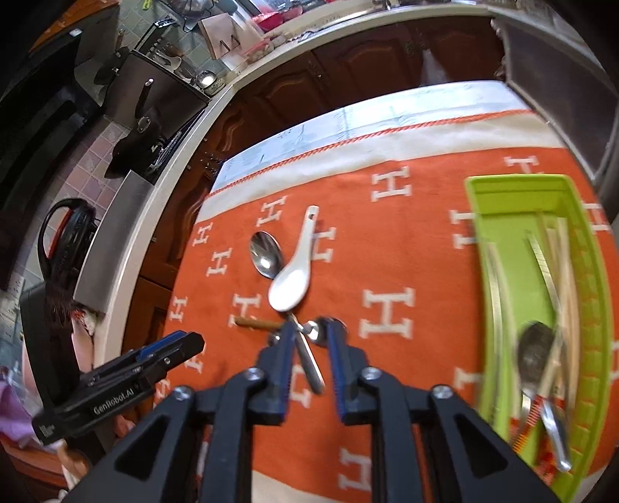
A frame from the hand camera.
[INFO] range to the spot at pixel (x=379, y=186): 259 mm
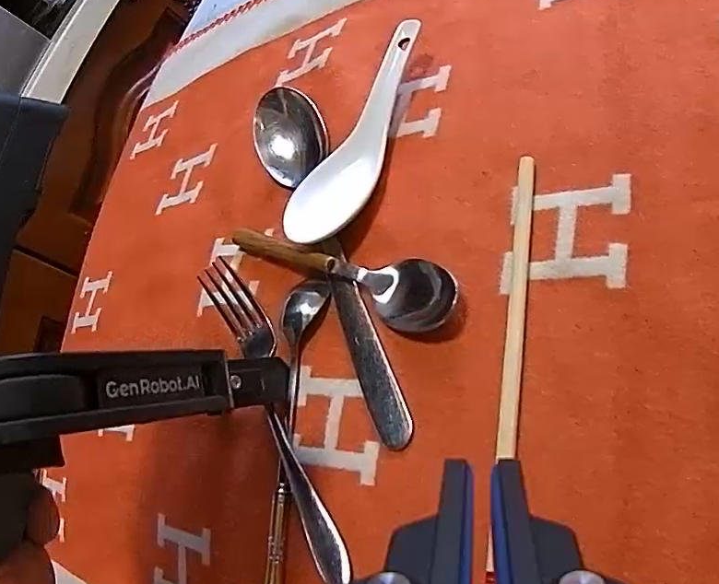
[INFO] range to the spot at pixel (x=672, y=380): 149 mm
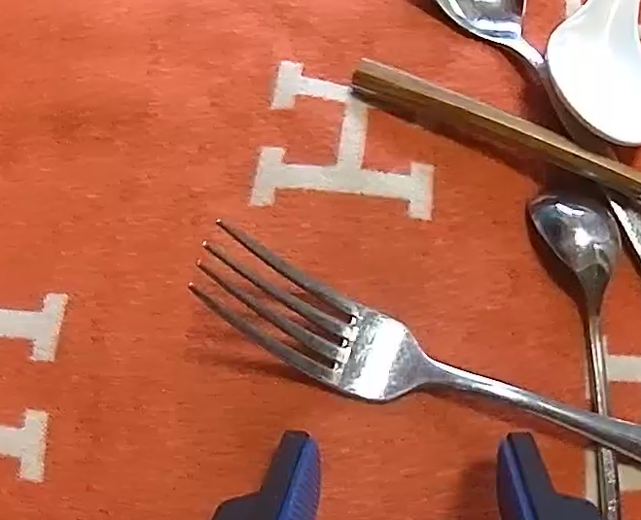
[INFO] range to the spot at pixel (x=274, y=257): 143 mm
